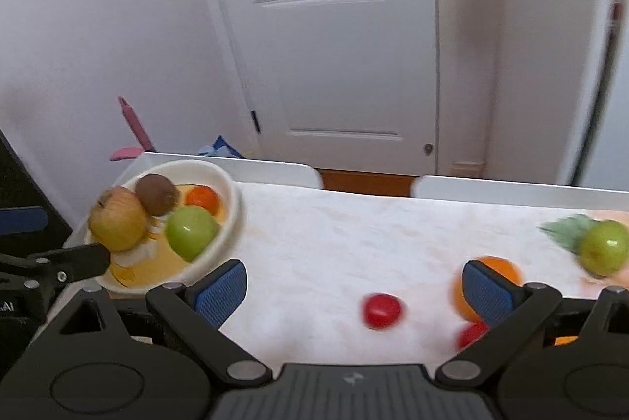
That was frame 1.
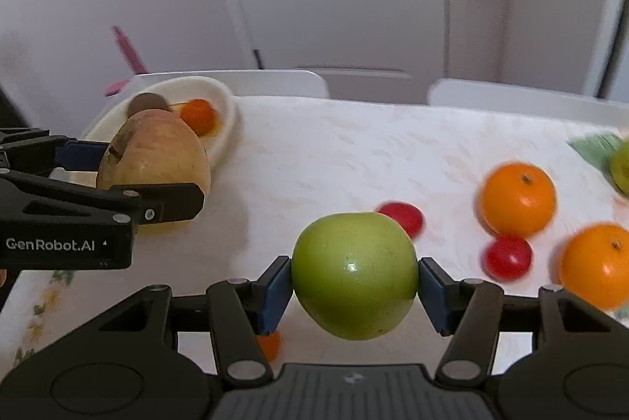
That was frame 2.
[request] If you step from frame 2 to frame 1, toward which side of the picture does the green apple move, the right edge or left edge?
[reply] left edge
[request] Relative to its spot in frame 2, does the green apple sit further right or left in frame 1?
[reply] left
